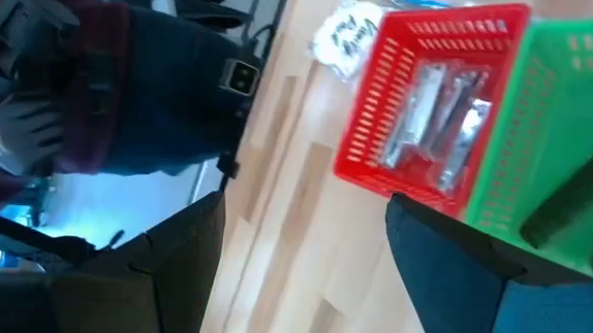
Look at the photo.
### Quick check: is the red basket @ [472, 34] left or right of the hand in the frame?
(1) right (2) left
1

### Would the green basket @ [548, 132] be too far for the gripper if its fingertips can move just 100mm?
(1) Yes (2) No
1

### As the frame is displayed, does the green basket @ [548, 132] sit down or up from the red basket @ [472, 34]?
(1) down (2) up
1

